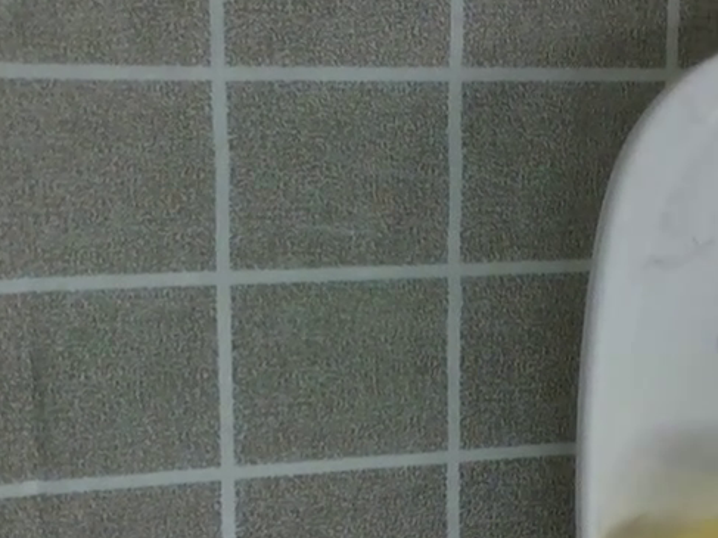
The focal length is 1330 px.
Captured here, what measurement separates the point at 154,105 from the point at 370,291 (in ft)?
0.18

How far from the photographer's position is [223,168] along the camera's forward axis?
0.26 meters

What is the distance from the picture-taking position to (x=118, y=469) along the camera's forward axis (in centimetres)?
26.0

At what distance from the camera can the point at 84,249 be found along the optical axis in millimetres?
255

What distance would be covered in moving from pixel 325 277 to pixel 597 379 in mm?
58

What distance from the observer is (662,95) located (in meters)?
0.26

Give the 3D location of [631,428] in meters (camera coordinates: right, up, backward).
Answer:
(0.056, -0.033, -0.274)

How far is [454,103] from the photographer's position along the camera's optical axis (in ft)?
0.89

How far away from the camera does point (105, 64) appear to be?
0.831ft

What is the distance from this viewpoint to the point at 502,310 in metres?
0.28

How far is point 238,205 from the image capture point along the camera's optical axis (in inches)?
10.32

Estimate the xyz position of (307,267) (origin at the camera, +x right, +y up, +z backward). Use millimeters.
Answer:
(-10, 0, -267)

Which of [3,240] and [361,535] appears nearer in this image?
[3,240]

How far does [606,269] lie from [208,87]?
8.4 cm

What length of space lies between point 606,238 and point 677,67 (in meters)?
0.05

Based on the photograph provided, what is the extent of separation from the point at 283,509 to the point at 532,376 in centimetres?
6.0

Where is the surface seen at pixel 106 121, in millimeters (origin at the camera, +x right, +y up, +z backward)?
(-48, 28, -254)

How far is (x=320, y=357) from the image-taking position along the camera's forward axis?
0.27m

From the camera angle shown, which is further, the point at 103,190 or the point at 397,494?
the point at 397,494

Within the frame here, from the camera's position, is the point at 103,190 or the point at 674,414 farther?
the point at 674,414

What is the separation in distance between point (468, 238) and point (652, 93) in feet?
0.17
